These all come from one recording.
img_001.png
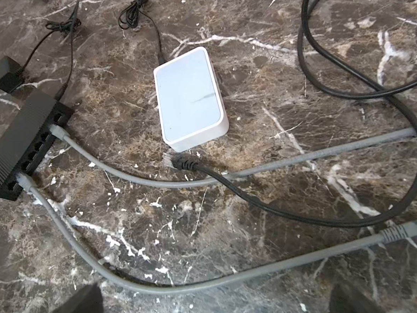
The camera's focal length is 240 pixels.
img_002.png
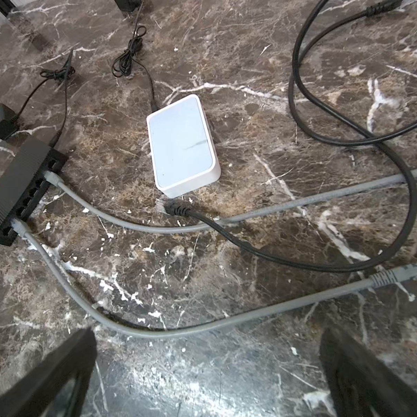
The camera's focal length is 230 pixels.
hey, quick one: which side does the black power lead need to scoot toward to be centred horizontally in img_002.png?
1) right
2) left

1)

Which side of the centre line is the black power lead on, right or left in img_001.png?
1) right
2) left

2)

